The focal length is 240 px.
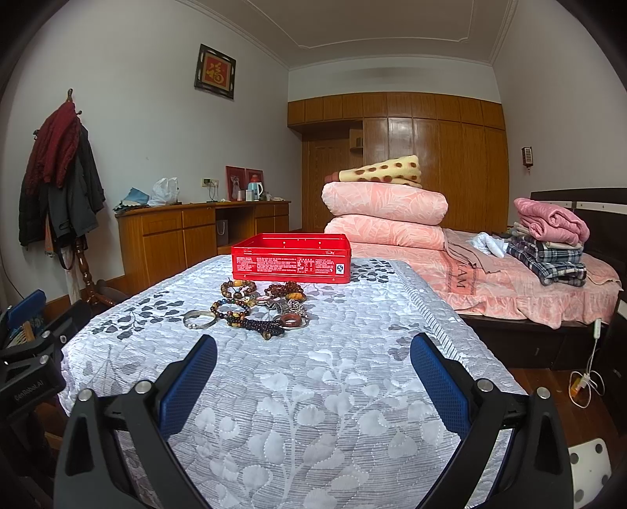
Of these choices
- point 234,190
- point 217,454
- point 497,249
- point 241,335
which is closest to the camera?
point 217,454

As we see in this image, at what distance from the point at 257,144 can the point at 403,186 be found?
2.711 meters

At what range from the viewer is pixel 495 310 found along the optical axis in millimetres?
778

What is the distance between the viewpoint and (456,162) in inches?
111.98

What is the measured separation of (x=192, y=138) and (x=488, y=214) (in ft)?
13.082

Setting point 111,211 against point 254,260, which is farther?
point 111,211

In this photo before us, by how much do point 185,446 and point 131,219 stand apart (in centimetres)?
184.0

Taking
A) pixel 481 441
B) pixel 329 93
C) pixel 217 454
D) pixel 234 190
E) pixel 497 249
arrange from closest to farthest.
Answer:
pixel 481 441, pixel 217 454, pixel 497 249, pixel 234 190, pixel 329 93

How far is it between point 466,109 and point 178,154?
154.70 inches

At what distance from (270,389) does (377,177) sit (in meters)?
1.183

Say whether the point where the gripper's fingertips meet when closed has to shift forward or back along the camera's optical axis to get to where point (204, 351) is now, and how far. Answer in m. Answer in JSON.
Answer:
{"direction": "back", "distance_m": 0.037}

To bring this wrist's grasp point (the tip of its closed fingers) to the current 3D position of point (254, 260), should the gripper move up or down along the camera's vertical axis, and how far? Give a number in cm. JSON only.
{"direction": "up", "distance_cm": 4.9}

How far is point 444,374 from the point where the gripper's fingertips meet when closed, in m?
0.074

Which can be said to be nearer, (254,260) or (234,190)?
(254,260)

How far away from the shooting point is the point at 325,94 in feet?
10.985

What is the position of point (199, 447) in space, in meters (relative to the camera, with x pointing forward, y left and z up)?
(0.124, 0.083, -0.131)

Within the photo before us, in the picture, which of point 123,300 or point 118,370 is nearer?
point 118,370

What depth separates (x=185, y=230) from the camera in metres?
1.724

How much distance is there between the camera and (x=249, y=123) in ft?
9.349

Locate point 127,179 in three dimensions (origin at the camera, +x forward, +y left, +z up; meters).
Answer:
(1.487, 1.576, 0.744)

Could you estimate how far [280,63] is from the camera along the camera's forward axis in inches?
122.66

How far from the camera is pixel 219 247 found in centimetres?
211.9

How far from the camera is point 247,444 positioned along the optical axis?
5.24 inches

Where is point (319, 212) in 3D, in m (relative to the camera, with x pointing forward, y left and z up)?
(4.418, -0.120, 1.008)

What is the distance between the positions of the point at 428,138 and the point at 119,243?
4001 mm

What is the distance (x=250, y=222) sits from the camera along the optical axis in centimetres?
257.8

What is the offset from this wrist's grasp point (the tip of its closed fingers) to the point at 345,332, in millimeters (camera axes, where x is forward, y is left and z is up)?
(161, -39, -44)
